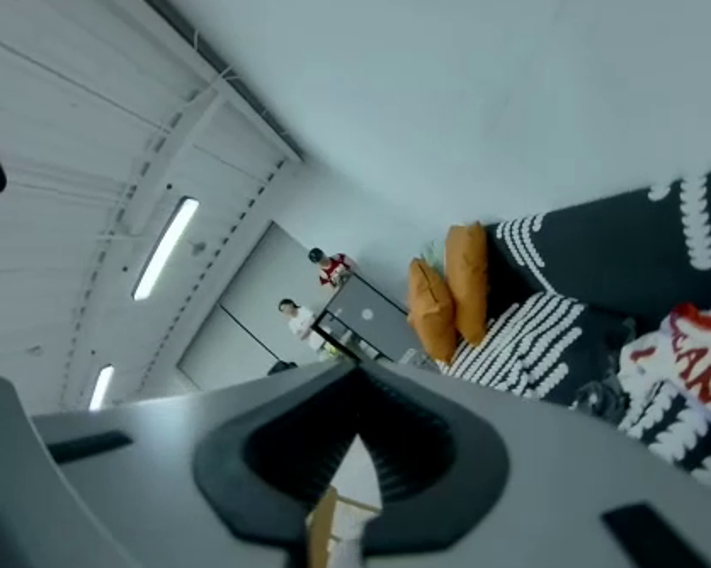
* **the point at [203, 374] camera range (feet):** 12.9
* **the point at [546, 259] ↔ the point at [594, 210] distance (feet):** 0.9
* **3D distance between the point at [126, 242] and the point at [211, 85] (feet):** 4.7
